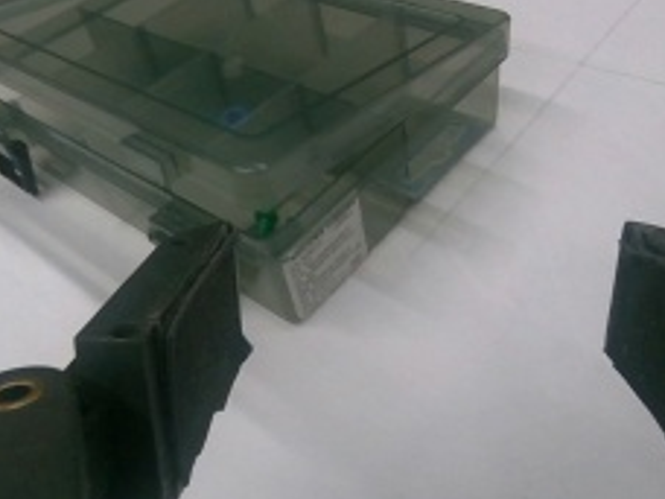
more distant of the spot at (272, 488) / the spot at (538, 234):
The spot at (538, 234)
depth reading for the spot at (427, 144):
21 centimeters
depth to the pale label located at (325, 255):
20 centimeters
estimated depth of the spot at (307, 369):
19 centimeters
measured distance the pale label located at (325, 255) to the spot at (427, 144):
5 centimeters
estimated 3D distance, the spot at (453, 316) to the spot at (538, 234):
5 centimeters
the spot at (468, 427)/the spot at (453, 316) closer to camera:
The spot at (468, 427)
